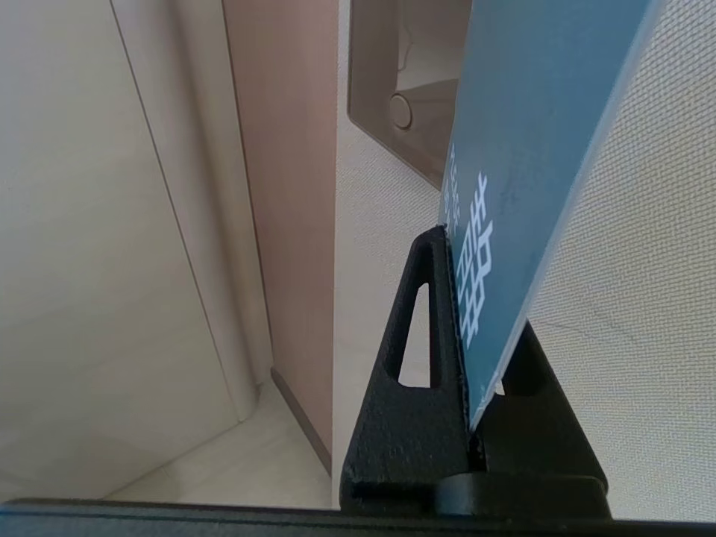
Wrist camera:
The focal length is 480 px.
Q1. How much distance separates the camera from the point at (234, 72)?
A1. around 61.1 cm

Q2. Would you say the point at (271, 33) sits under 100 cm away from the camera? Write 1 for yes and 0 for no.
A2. 1

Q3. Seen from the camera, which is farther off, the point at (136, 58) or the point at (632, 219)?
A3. the point at (136, 58)

